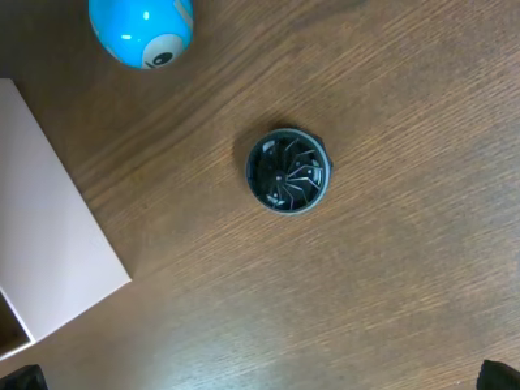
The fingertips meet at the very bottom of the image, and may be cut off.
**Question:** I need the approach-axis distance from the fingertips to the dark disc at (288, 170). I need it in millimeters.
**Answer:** 176 millimeters

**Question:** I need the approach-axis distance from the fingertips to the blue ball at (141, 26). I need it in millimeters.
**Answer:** 184 millimeters

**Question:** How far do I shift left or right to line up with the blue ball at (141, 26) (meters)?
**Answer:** 0.062 meters to the left

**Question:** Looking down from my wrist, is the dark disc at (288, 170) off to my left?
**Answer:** no

